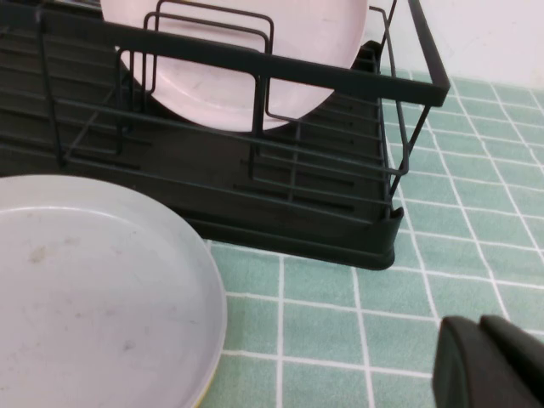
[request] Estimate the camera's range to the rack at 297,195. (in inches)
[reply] 16.0 inches
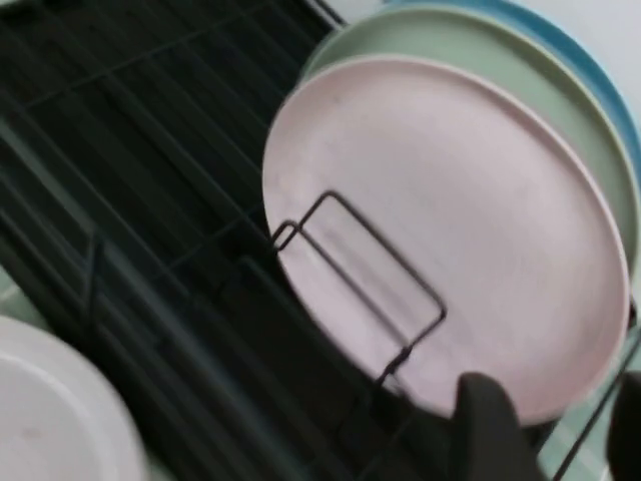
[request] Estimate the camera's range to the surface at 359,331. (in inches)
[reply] 13.4 inches
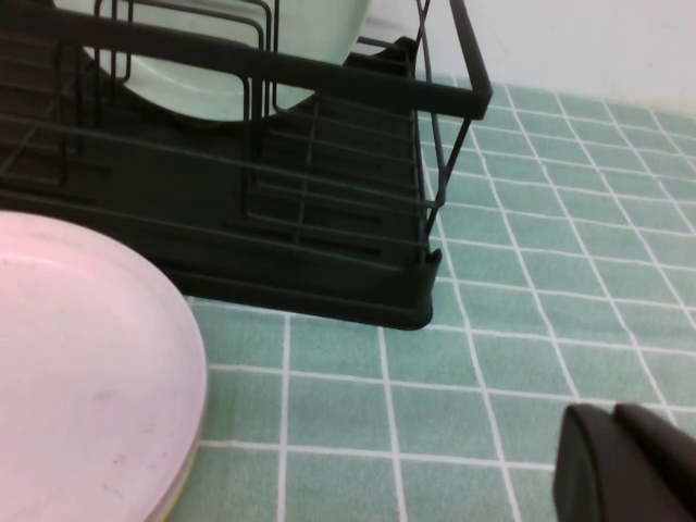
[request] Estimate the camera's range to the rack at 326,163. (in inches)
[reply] 18.3 inches
